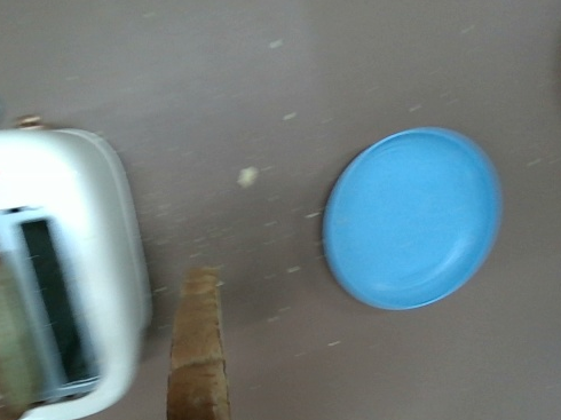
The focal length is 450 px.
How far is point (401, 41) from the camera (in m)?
0.452
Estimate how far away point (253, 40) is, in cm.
43.3
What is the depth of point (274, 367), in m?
0.539
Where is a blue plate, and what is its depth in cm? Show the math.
Position in the image: (413, 215)
Endpoints: (412, 129), (412, 307)
Apparent size = 307 − 129 = 178 px
Actual size ≈ 19.9 cm
Depth = focal length × actual size / apparent size = 450 × 19.9 / 178 = 50.3 cm
